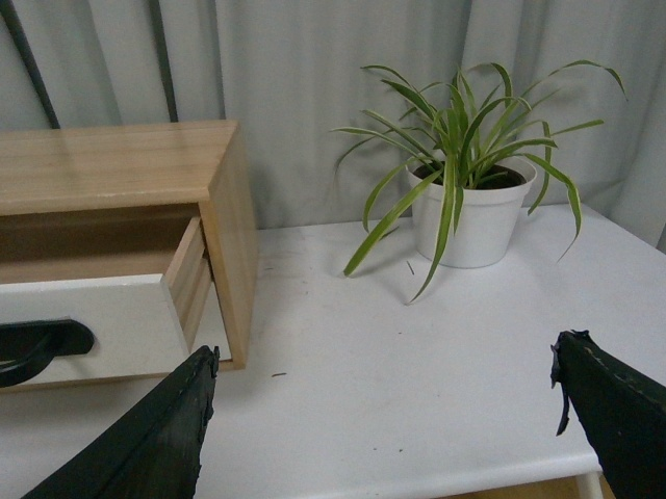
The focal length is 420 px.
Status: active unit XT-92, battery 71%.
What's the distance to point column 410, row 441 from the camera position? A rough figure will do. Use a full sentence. Along the camera's viewing axis, point column 410, row 441 is 370 millimetres out.
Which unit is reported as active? The active unit is XT-92.
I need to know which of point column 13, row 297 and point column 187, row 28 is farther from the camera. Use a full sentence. Between point column 13, row 297 and point column 187, row 28, the greater distance from the camera belongs to point column 187, row 28.
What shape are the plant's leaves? Long, narrow and arching
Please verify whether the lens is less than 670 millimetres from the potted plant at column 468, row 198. Yes
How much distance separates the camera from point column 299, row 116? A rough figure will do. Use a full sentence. Point column 299, row 116 appears at a camera distance of 625 millimetres.
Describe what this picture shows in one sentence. A wooden box with an open white-fronted drawer and a leafy plant in a white pot stand on a white surface in front of pale grey curtains, with dark gripper fingers at the lower edges.
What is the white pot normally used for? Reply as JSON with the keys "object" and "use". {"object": "white pot", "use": "holding soil and a growing plant"}
